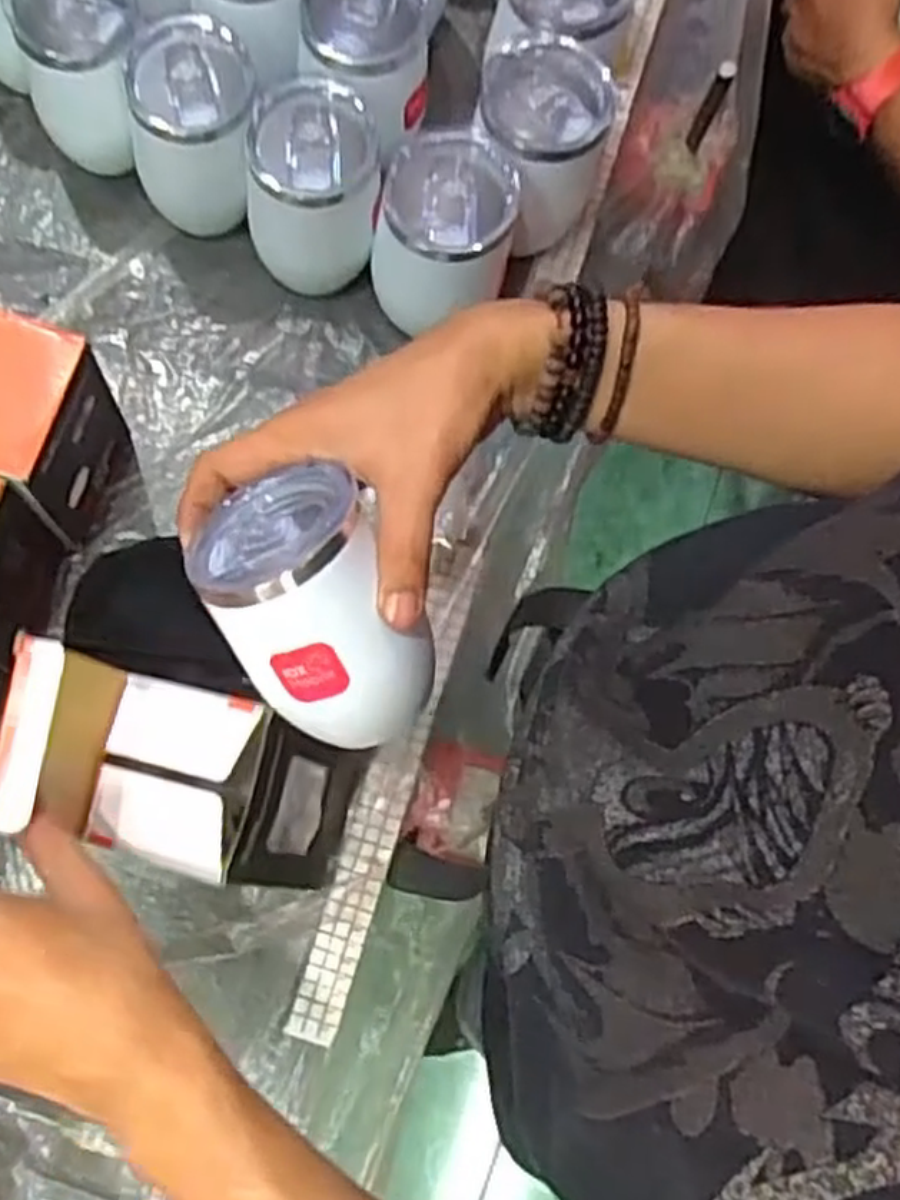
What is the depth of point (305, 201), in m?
0.592
